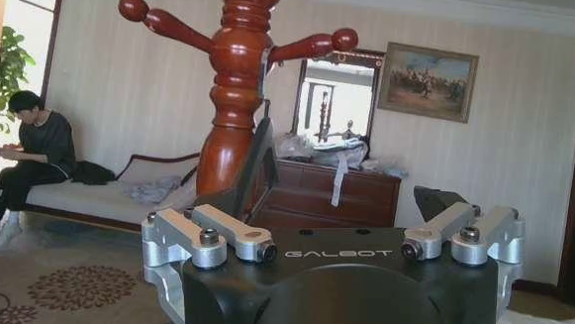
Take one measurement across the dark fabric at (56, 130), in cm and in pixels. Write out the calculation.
Physical size ≈ 32.0 cm
Edges: (44, 154), (64, 118)
Size in pixels = √((64 − 44)² + (154 − 118)²) = 41 px
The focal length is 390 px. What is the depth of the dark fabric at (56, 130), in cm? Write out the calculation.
Distance = focal length × physical size ÷ size in pixels = 390 × 32.0 ÷ 41 = 304.4 cm
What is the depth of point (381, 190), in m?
3.05
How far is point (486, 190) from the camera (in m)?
3.49
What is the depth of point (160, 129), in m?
3.68
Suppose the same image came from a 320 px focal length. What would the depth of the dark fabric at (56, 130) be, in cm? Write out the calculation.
Distance = focal length × physical size ÷ size in pixels = 320 × 32.0 ÷ 41 = 249.8 cm
